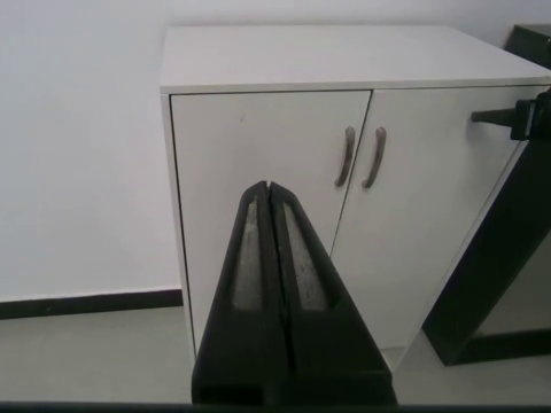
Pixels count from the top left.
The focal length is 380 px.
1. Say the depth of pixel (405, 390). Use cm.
About 104.3 cm
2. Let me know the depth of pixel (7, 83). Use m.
About 0.658 m
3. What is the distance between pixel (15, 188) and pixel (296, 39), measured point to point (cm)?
About 69.0 cm
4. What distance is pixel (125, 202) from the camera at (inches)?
About 34.5 in
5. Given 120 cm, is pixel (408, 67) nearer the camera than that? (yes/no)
Yes
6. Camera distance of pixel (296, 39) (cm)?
About 62.3 cm
